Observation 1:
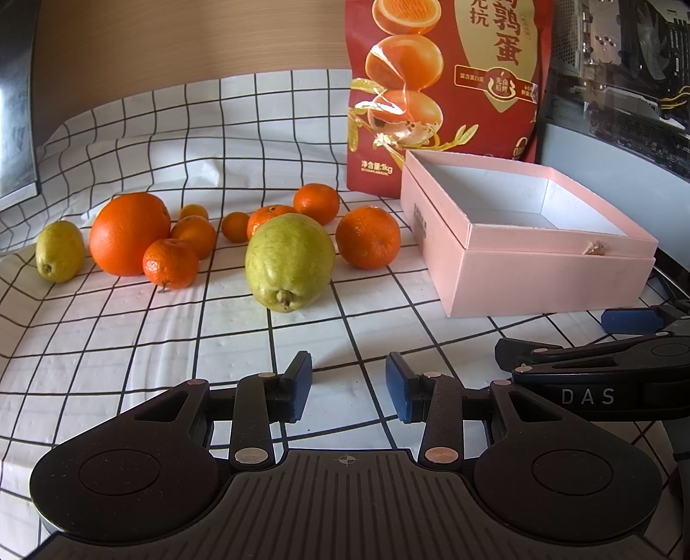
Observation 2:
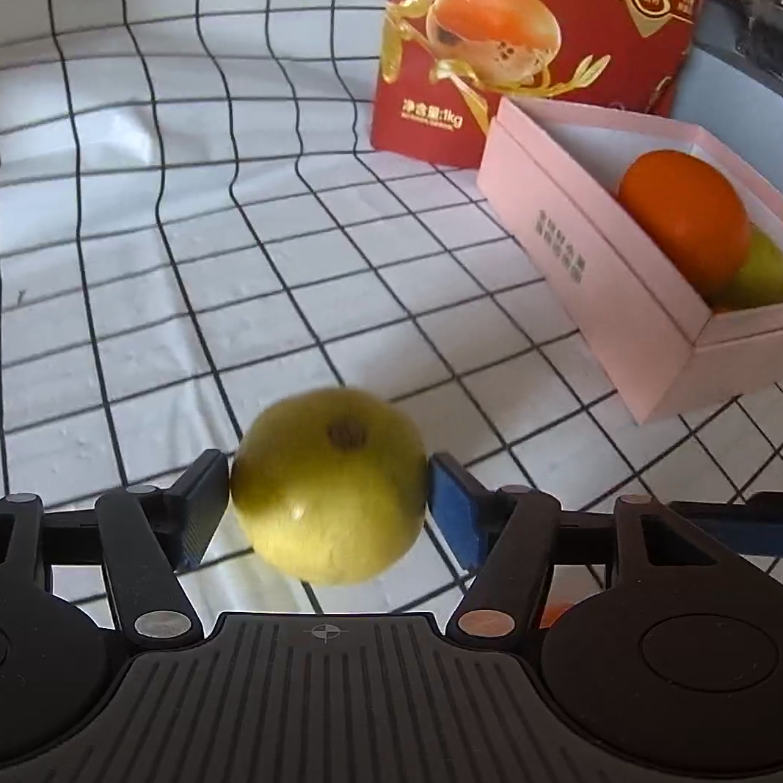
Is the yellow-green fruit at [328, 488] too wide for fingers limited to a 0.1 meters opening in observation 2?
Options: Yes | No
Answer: No
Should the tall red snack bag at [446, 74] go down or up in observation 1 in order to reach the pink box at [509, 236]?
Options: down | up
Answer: down
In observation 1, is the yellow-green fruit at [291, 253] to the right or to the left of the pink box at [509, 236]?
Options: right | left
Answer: left
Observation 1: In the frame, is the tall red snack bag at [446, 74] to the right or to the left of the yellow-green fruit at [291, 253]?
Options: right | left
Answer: right
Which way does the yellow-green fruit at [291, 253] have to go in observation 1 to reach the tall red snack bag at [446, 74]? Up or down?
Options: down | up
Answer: up
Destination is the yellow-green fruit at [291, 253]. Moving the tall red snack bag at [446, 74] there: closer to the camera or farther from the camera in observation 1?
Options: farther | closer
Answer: closer
